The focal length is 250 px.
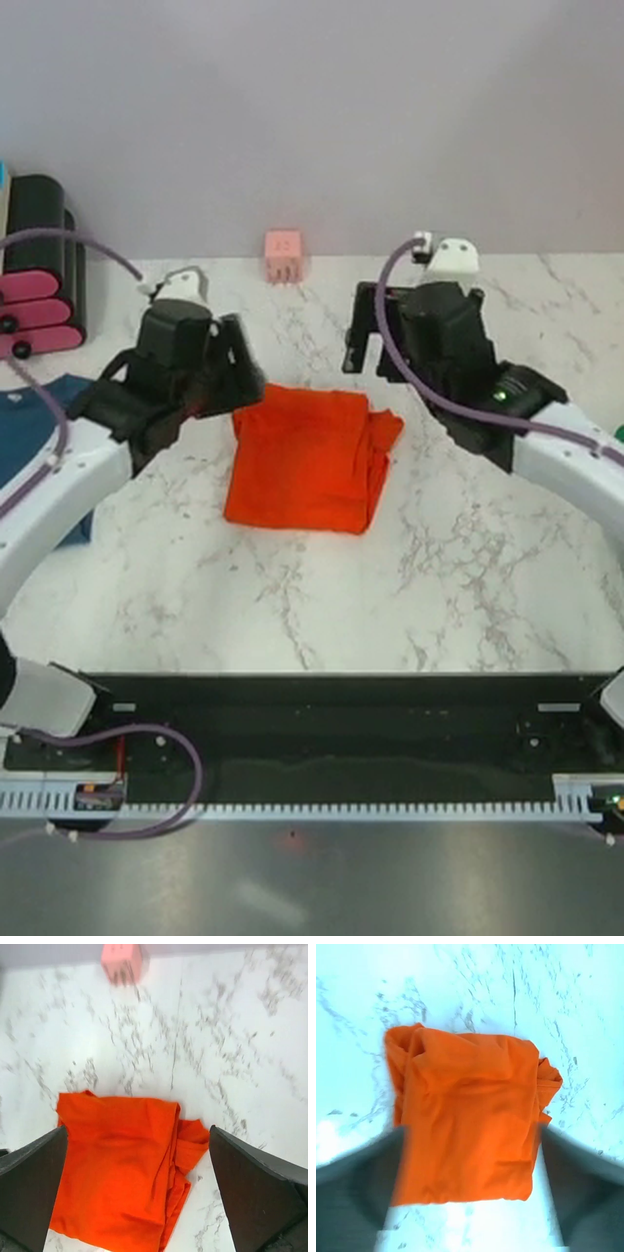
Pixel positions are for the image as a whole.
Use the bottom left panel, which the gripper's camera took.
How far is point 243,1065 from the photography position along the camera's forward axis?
0.397 meters

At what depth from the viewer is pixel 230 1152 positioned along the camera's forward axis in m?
0.117

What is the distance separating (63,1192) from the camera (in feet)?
1.196

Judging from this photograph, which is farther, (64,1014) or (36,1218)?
(64,1014)

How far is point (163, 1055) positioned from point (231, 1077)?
11.6 centimetres

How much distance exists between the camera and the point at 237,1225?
0.111 meters

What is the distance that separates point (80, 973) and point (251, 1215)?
556 mm

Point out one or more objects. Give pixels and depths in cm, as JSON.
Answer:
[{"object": "small pink cube", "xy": [122, 959], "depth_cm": 43.1}]

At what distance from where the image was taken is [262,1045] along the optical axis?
400 millimetres

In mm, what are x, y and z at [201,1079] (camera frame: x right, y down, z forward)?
(75, -30, 403)

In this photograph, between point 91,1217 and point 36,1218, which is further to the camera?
point 91,1217

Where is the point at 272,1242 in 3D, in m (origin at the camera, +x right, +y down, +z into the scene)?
(0.038, 0.046, 0.082)

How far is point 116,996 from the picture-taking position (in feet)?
1.582

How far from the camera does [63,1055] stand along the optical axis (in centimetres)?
46.8

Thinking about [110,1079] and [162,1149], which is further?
[110,1079]

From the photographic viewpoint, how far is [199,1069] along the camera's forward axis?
1.338 ft

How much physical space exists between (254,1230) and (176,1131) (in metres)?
0.273

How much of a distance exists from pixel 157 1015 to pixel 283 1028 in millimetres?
207
